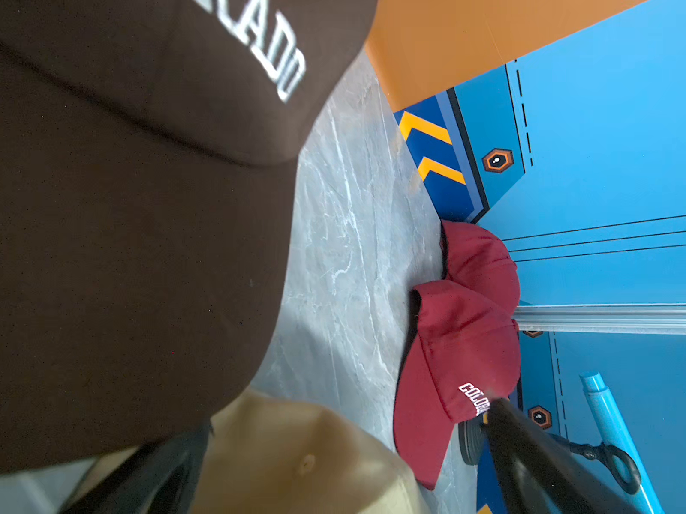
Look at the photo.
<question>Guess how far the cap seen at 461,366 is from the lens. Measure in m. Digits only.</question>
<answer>0.333</answer>
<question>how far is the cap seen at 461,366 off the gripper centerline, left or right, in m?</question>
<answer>right 0.128</answer>
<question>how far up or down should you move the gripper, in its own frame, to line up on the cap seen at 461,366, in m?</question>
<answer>down 0.173</answer>
